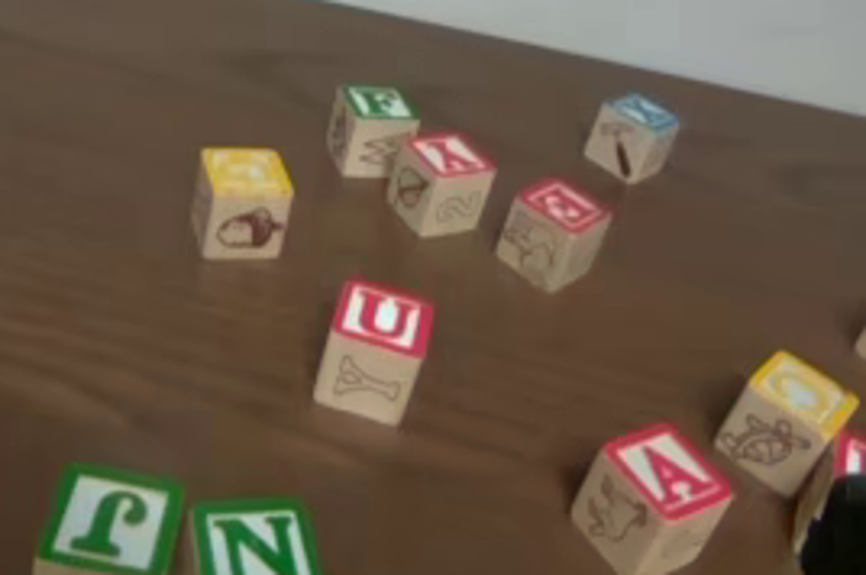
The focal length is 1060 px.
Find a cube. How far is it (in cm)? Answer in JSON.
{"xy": [256, 573], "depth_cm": 24.6}
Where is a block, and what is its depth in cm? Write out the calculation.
Pixel: (105, 554)
Opposite edges: (40, 545), (166, 572)
Apparent size = √((166 - 40)² + (572 - 545)²) = 129 px
Real size ≈ 3.0 cm
Distance = focal length · real size / apparent size = 1060 · 3.0 / 129 = 24.7 cm
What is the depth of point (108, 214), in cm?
40.0
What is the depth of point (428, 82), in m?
0.55
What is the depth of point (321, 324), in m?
0.37
